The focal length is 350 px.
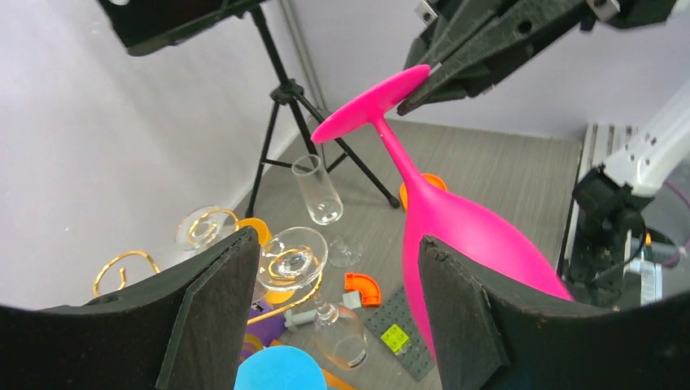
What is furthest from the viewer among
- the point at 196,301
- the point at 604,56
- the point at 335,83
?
the point at 335,83

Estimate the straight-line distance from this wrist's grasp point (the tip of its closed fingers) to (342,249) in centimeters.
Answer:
57.8

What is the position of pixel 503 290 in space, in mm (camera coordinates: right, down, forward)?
(38, 23, 84)

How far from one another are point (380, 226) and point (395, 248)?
0.213 feet

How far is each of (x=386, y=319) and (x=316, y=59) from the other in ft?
2.46

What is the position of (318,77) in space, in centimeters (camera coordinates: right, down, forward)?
(-7.9, -35.7, 105.6)

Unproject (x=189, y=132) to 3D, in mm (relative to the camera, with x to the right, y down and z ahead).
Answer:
(-342, -139, 768)

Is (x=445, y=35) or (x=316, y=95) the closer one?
(x=445, y=35)

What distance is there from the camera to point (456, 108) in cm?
89.7

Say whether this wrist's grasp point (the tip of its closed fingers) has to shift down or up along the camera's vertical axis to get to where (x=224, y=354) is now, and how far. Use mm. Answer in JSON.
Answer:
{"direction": "down", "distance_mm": 31}

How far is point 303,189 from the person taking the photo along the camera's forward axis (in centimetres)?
55.9

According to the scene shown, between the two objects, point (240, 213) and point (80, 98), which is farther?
point (240, 213)

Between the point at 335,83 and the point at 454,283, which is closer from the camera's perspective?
the point at 454,283

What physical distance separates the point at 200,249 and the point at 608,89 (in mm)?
817

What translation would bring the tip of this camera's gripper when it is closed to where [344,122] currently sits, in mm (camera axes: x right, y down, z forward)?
(3, -58, 39)

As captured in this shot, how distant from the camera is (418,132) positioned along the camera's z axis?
0.91 metres

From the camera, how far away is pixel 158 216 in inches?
29.27

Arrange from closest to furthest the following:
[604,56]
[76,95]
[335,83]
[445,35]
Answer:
1. [445,35]
2. [76,95]
3. [604,56]
4. [335,83]

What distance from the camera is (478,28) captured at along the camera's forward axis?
0.646 ft

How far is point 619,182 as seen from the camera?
1.604 feet

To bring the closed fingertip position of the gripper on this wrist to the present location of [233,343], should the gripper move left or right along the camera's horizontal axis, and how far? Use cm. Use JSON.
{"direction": "left", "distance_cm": 3.4}

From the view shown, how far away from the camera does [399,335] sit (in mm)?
549

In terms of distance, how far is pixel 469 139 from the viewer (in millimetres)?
848

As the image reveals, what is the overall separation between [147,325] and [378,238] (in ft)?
2.17

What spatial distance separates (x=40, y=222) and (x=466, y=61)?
27.17 inches

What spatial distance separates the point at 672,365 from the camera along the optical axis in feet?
0.13

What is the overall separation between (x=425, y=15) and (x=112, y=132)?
618 mm
